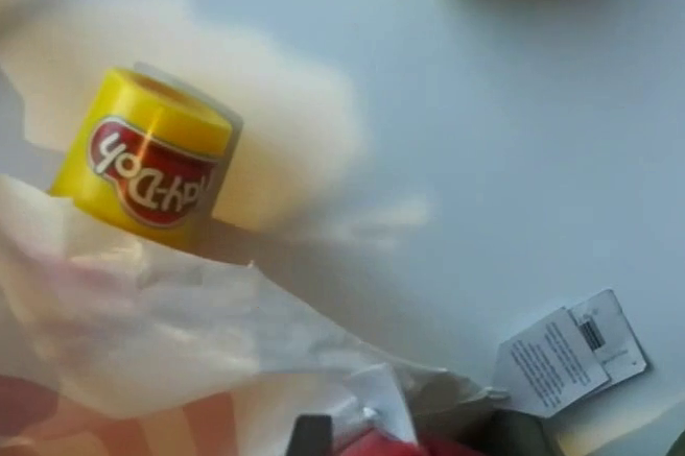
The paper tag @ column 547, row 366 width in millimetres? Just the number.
32
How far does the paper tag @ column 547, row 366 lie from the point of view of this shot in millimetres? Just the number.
269
